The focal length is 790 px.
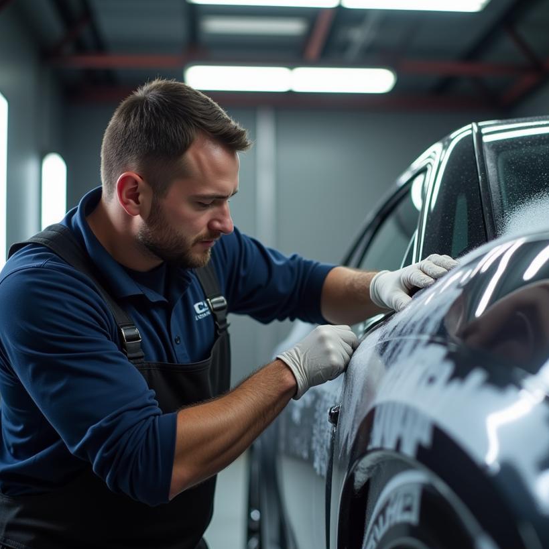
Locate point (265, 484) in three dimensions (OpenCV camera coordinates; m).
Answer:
(-0.03, 0.64, 2.39)

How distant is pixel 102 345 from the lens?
1462 millimetres

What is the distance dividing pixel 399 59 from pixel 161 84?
267 inches

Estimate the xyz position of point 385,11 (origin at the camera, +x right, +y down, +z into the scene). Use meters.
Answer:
(1.04, -2.47, 7.46)

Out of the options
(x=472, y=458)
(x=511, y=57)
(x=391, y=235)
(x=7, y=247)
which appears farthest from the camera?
(x=511, y=57)

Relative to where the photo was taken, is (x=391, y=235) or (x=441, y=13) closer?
(x=391, y=235)

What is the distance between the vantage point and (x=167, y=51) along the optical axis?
29.8 feet

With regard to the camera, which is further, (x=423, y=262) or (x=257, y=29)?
(x=257, y=29)

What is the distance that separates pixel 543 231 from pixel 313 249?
8.52 meters

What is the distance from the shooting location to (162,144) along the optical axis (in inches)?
65.3

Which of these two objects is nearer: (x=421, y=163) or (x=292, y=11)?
(x=421, y=163)

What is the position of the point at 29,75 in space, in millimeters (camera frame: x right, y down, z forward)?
(-2318, -1880, 7595)

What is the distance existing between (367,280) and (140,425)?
713 millimetres

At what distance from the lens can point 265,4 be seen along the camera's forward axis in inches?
221

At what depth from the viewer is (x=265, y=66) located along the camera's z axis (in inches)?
289

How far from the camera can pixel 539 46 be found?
28.1 feet

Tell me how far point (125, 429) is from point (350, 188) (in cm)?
835

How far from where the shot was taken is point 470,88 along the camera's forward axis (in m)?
9.92

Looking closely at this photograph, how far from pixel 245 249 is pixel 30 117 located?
6057mm

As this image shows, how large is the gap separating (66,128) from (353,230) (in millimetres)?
3554

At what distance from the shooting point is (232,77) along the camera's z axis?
24.9ft

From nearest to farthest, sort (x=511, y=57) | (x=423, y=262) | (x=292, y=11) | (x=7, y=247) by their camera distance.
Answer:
1. (x=423, y=262)
2. (x=7, y=247)
3. (x=292, y=11)
4. (x=511, y=57)

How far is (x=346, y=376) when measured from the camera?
1.36 meters
